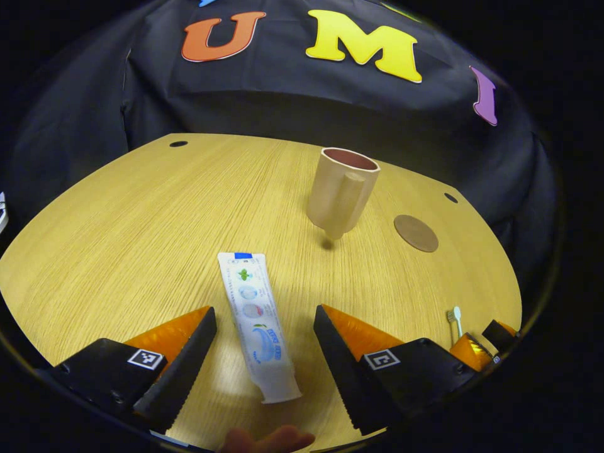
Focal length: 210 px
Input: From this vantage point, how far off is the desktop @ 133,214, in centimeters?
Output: I'd estimate 19.7 centimeters.
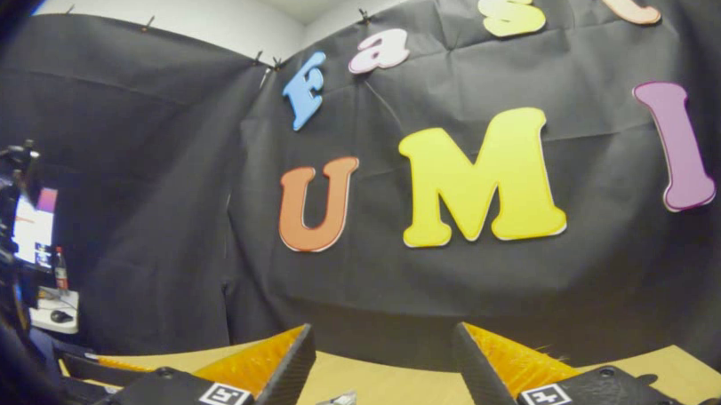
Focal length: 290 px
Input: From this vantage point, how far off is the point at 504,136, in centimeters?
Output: I'd estimate 53.5 centimeters.
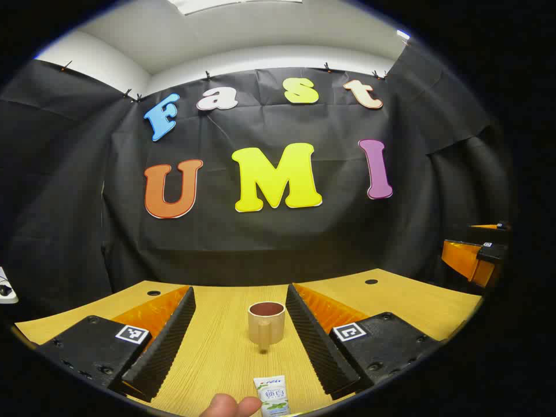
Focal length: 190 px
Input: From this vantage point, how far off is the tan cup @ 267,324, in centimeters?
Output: I'd estimate 24.3 centimeters.
